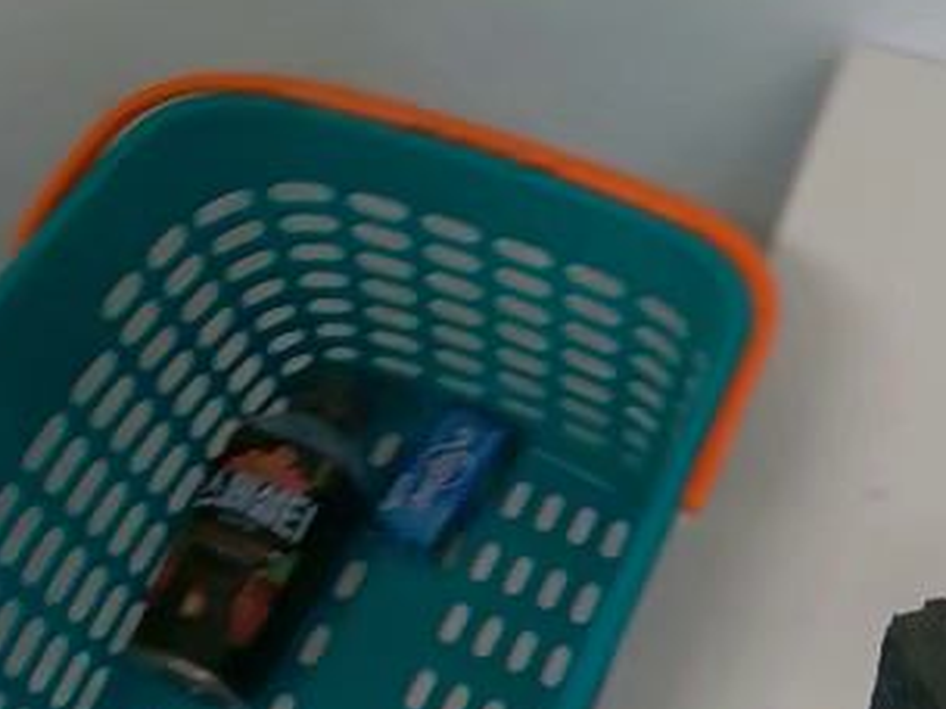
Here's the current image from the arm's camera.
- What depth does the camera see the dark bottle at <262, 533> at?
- Around 21.4 in.
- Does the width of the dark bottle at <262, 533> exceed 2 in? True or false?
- true
